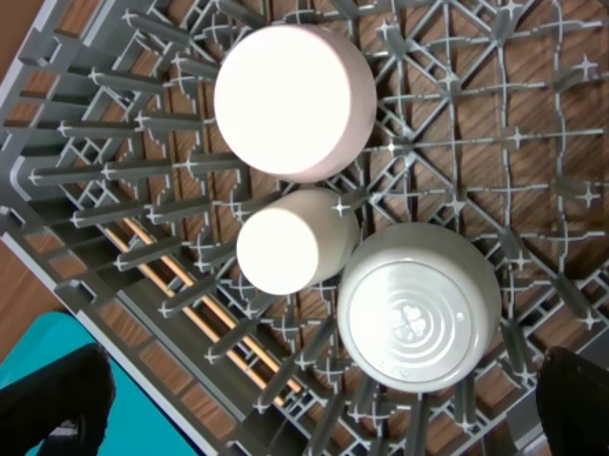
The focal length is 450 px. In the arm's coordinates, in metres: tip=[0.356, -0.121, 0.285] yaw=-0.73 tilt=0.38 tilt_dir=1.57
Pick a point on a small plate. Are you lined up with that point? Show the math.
Small plate: at (295, 102)
Spot straight below the gripper: (414, 200)
Offset right in the picture ≈ -0.075 m
Offset up in the picture ≈ 0.074 m
Picture right, in the arm's axes = (cos(yaw), sin(yaw)) = (cos(-0.73), sin(-0.73)) = (0.745, -0.667)
Picture up, in the arm's axes = (-sin(yaw), cos(yaw)) = (0.667, 0.745)
Move = offset right · picture right + offset up · picture up = -0.075 · (0.745, -0.667) + 0.074 · (0.667, 0.745) = (-0.007, 0.105) m
Target = tip + move = (0.356, -0.121) + (-0.007, 0.105) = (0.349, -0.016) m
Distance to move = √((-0.007)² + 0.105²) = 0.105 m
Lined up (within 0.02 m)? 0.105 ≥ 0.02, so no
